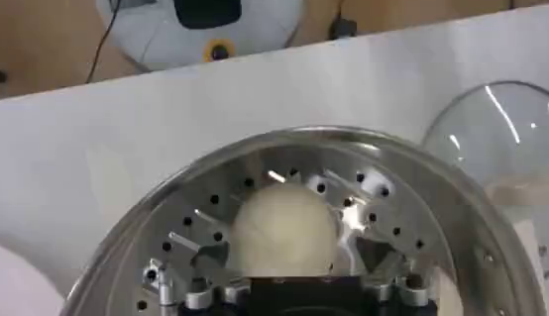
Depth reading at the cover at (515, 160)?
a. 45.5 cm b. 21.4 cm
a

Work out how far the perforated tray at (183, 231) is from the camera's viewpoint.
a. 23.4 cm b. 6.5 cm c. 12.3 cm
a

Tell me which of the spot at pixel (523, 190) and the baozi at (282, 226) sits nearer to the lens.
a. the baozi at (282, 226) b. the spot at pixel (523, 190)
a

